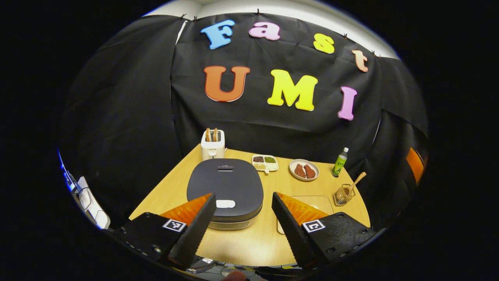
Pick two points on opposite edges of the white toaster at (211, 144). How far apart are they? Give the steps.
True size ≈ 11.7 cm
Edge pixels: (200, 146), (224, 143)
Apparent size = √((224 - 200)² + (146 - 143)²) = 24 px
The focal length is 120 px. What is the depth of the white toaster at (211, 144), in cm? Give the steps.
Depth = focal length · true size / apparent size = 120 · 11.7 / 24 = 58.5 cm
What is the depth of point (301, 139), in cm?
84.7
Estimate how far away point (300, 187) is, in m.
0.556
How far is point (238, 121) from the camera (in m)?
0.846
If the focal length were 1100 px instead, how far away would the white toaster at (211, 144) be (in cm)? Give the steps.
Depth = focal length · true size / apparent size = 1100 · 11.7 / 24 = 536.2 cm
